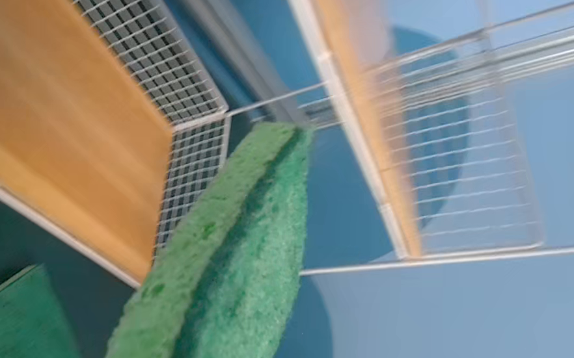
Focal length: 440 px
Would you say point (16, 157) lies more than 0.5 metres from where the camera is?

No.

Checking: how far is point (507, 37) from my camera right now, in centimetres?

69.8 centimetres.

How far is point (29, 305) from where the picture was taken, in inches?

10.4 inches.

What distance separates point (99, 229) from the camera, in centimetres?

35.4 centimetres.

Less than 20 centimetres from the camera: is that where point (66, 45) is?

No.

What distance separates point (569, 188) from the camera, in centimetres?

68.7 centimetres.

